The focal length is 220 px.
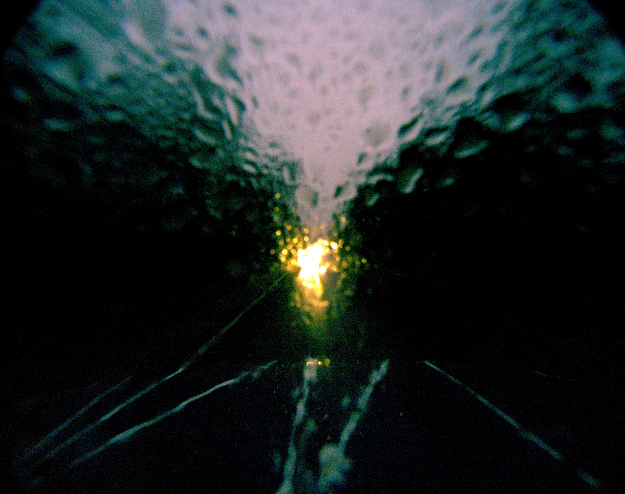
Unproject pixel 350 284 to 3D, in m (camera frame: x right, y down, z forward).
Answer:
(1.65, 1.57, 9.70)

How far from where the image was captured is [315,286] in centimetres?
936

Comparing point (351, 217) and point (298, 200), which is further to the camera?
point (351, 217)

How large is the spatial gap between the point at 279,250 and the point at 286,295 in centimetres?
4864

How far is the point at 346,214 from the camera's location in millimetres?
66343

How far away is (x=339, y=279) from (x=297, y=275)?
329 centimetres

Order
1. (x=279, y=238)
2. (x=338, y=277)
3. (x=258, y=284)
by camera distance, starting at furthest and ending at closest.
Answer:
(x=279, y=238)
(x=338, y=277)
(x=258, y=284)

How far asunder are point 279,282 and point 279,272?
4.66m

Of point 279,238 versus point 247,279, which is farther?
point 279,238

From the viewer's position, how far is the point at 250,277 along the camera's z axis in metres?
9.47

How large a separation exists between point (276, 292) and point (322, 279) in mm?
3493

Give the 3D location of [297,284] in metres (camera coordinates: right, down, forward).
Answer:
(-0.75, 1.63, 10.17)

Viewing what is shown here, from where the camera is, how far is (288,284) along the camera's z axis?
33.8 feet

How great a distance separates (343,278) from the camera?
1175 centimetres

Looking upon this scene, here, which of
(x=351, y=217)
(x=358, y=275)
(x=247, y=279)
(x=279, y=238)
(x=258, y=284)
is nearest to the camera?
(x=247, y=279)

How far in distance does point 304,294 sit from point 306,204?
1180 inches

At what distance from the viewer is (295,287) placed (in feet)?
31.3

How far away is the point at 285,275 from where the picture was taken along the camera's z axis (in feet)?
45.8

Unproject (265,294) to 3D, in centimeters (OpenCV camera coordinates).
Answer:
(-181, 168, 819)

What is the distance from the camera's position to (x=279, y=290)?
873 cm

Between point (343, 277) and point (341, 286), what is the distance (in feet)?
9.20

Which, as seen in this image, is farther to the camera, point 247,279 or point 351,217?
point 351,217

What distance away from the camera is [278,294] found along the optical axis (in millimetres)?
8046
